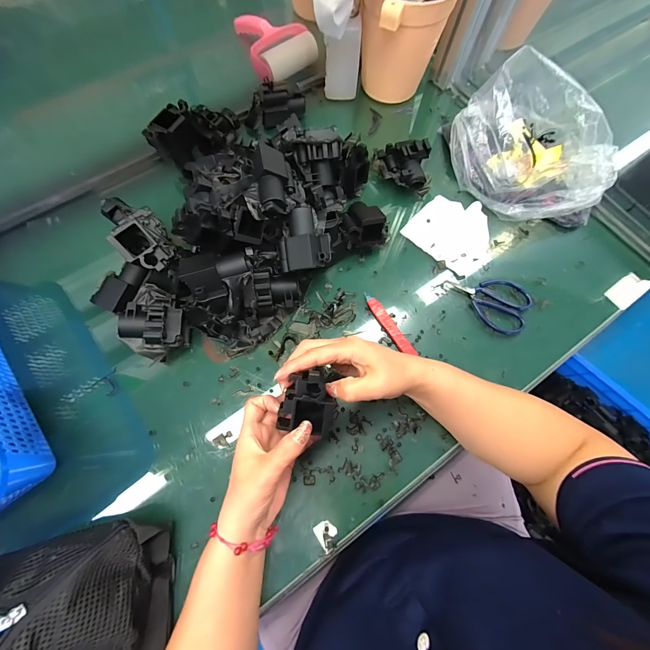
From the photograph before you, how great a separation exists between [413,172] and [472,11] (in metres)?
0.265

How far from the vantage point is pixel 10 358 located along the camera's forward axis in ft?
1.238

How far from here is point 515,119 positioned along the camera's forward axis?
46.5 cm

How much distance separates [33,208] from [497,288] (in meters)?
0.689

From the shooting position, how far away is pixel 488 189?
0.447 meters

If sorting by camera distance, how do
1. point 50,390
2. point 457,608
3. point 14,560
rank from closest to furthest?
point 457,608 → point 14,560 → point 50,390

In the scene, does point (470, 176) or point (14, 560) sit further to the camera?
point (470, 176)

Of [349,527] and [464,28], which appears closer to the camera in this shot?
[349,527]

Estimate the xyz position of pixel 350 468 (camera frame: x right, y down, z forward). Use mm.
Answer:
(29, 166, 350)

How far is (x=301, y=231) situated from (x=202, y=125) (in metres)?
0.256

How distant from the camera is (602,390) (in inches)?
33.31

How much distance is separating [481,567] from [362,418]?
16.9cm

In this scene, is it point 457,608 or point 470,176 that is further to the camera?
point 470,176

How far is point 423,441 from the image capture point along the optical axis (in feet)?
1.185

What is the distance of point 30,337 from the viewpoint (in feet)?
1.404

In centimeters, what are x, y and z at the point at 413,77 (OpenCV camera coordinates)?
(15.1, -42.2, 51.6)

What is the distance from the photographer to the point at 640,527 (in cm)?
21.9

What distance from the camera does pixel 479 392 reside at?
0.998ft

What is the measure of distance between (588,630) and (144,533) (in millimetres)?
361

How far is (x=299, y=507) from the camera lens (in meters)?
0.338

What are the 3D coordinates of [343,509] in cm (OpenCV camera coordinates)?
(2.0, 20.6, 33.8)

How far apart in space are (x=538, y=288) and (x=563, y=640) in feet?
1.258

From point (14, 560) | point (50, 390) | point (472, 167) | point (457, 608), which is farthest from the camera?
point (472, 167)
